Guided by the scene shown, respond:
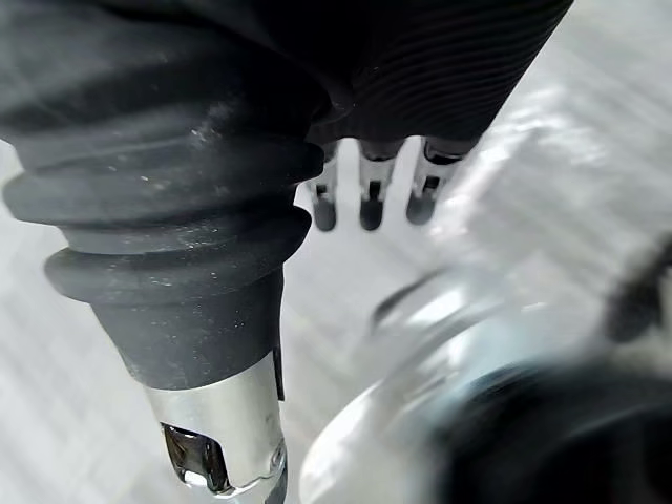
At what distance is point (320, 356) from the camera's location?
60.6cm

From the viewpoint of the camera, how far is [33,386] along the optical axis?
0.813 m

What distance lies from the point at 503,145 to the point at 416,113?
0.540 metres

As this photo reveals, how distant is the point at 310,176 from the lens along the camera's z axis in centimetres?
6.4

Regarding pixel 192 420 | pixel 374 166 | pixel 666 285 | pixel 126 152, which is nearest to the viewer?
pixel 126 152

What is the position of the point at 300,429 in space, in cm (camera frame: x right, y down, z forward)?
(-5.2, 32.5, 62.3)

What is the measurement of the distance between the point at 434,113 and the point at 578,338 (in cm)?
59.4

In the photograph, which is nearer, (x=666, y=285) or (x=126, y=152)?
(x=126, y=152)

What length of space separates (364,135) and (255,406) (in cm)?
8.7

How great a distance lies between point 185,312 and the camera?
0.061 m

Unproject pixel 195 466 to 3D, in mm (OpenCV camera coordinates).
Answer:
(-30, 46, 72)

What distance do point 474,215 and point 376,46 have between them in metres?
0.536

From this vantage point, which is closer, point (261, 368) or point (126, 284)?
point (126, 284)

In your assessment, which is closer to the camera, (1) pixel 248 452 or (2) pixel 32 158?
(2) pixel 32 158

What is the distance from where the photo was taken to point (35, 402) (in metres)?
0.816

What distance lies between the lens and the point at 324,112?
7.0 centimetres

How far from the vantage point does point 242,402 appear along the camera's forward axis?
0.073 metres

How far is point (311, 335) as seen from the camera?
0.608 metres

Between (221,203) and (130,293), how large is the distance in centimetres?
2.3

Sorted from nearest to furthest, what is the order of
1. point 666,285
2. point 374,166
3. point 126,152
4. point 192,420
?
point 126,152, point 192,420, point 374,166, point 666,285

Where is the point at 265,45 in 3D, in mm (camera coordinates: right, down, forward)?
(-9, -32, 45)

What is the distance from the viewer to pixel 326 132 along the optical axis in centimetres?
10.0

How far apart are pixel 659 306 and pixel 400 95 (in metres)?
0.663
